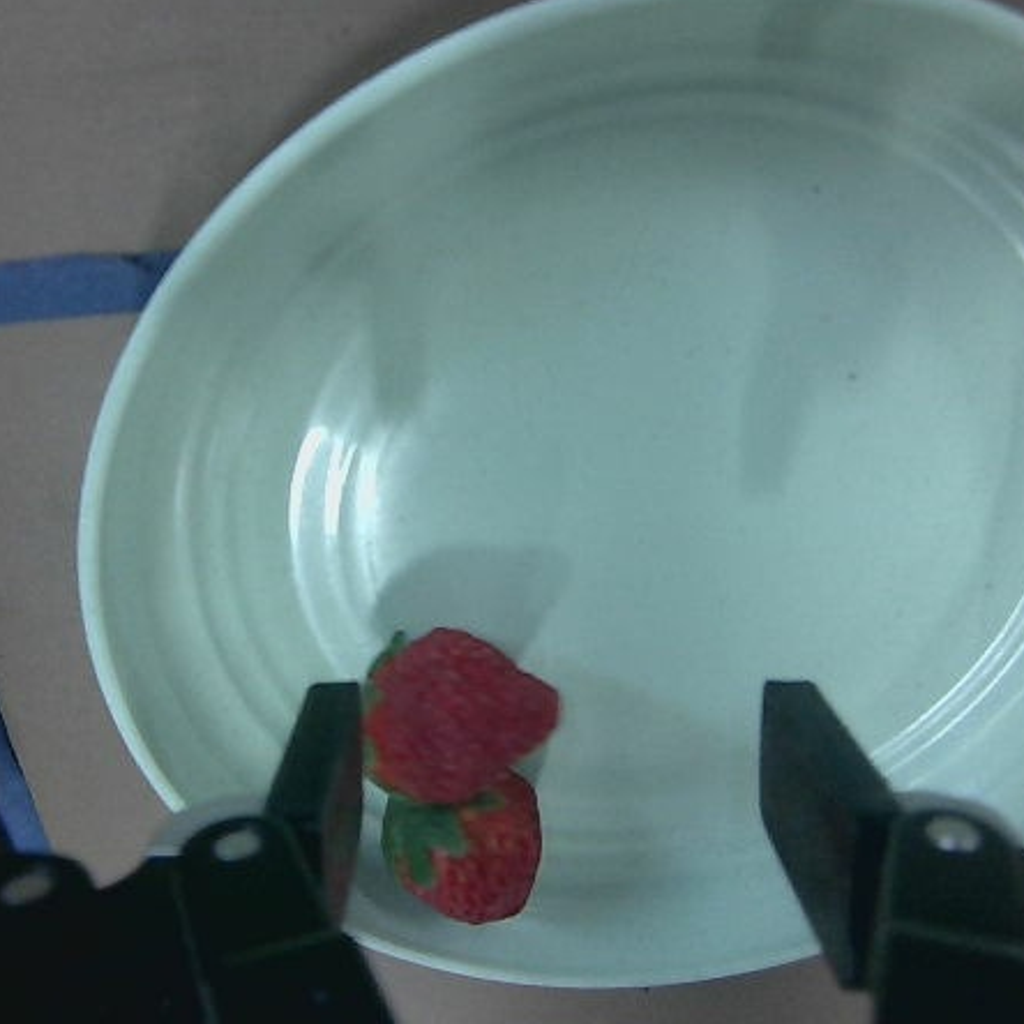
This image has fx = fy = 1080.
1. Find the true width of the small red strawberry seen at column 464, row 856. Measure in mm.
29 mm
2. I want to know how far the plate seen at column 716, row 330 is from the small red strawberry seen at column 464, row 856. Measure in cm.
10.8 cm
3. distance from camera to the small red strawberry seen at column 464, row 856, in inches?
8.0 in
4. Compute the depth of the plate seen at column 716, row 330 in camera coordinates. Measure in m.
0.178 m
